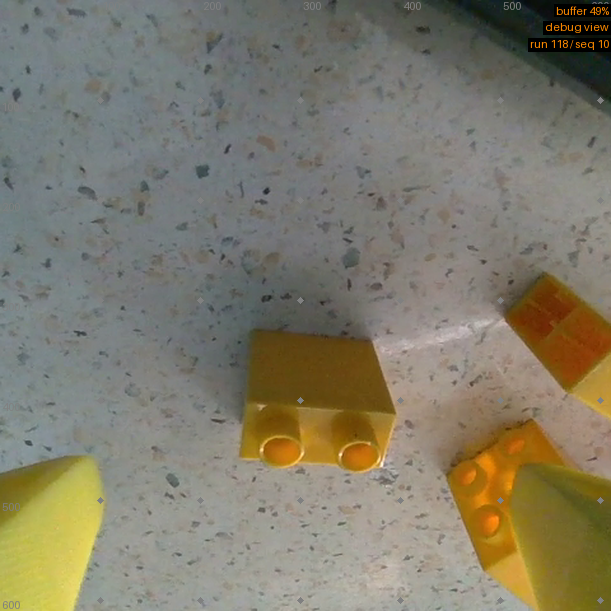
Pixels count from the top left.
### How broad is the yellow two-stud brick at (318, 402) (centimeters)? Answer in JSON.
{"estimate_cm": 3.2}

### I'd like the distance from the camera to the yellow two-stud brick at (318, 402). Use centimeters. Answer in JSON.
{"estimate_cm": 10.5}

